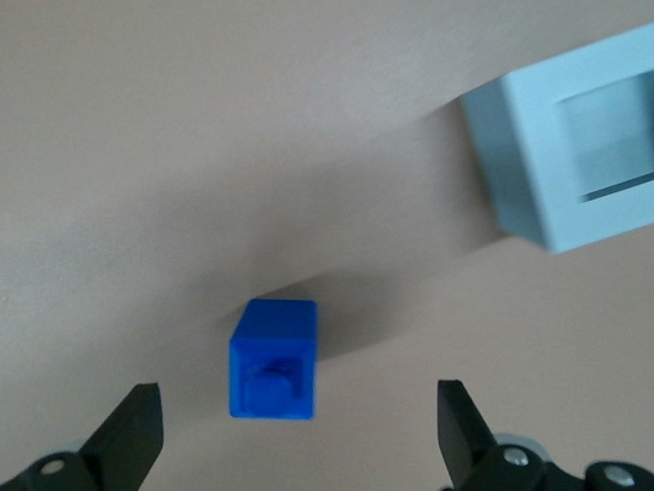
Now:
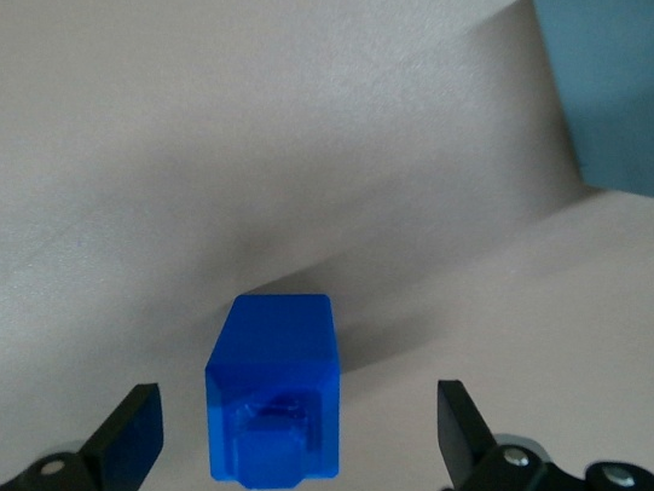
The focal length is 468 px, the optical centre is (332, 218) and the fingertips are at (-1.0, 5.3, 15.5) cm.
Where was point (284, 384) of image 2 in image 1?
[279, 353]
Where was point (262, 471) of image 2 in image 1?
[265, 403]
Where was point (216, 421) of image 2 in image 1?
[235, 373]
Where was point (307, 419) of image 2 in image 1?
[293, 376]
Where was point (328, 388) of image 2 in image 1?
[307, 357]
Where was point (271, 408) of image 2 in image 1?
[270, 367]
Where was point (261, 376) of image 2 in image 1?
[265, 347]
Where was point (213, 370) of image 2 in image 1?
[234, 343]
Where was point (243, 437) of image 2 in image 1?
[252, 381]
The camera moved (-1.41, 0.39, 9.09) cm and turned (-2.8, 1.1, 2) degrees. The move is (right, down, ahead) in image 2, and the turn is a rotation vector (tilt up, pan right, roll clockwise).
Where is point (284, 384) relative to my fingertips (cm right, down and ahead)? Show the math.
In image 1: (279, 353)
Lens distortion: small
With the camera's turn undone = (279, 353) rotated by (2.8, -1.1, -2) degrees = (275, 331)
Parallax in y = 331 - 384 = -53 px
Pixels from centre = 331 - 218 = 113 px
Depth = (focal length · move down - pixels from centre · move ahead) / parallax = (468 · 0.39 - 113 · 9.09) / (-53) = (182.52 - 1027.17) / (-53) = -844.65 / (-53) = 15.9 cm
Right of the camera = (x - centre x) · depth / focal length = (284 - 332) · 15.9 / 468 = -1.6 cm
Down from the camera = (y - centre y) · depth / focal length = (384 - 218) · 15.9 / 468 = 5.6 cm
From the fingertips = (right, down, depth) - fingertips = (-1.6, 5.6, 15.9) - (-1.0, 5.3, 15.5) = (-0.6, 0.3, 0.4) cm
Would closing now pinch that exact spot? yes
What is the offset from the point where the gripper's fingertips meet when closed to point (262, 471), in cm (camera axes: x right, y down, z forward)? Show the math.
In image 1: (265, 403)
Lens distortion: small
With the camera's turn undone = (265, 403) rotated by (2.8, -1.1, -2) degrees = (263, 380)
Parallax in y = 380 - 471 = -91 px
Pixels from centre = 380 - 218 = 162 px
Depth = (focal length · move down - pixels from centre · move ahead) / parallax = (468 · 0.39 - 162 · 9.09) / (-91) = (182.52 - 1472.58) / (-91) = -1290.06 / (-91) = 14.2 cm
Right of the camera = (x - centre x) · depth / focal length = (262 - 332) · 14.2 / 468 = -2.1 cm
Down from the camera = (y - centre y) · depth / focal length = (471 - 218) · 14.2 / 468 = 7.7 cm
From the fingertips = (right, down, depth) - fingertips = (-2.1, 7.7, 14.2) - (-1.0, 5.3, 15.5) = (-1.1, 2.4, -1.3) cm
Would closing now pinch that exact spot? no
